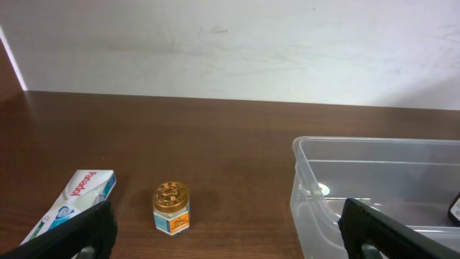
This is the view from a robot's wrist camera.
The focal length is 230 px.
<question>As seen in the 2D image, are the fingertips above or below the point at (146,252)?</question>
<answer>The fingertips appear above the point at (146,252) in the 2D image.</answer>
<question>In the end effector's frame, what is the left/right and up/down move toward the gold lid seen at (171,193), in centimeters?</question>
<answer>Aligning the claw with the gold lid seen at (171,193) in the end effector's frame takes 6.7 cm left and 10.7 cm down.</answer>
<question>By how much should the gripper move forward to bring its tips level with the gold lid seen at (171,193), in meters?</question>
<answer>Roughly 0.133 m.</answer>
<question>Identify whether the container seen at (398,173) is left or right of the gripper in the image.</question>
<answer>For the container seen at (398,173), it's right.</answer>
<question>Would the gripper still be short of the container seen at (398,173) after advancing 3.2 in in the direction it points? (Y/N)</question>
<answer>Y</answer>
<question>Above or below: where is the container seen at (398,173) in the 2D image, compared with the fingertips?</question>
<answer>In the 2D image, the container seen at (398,173) is above the fingertips.</answer>
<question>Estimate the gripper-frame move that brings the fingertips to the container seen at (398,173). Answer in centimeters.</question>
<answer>It's 22.3 cm right, 11.5 cm down and 18.1 cm forward in the gripper's frame.</answer>
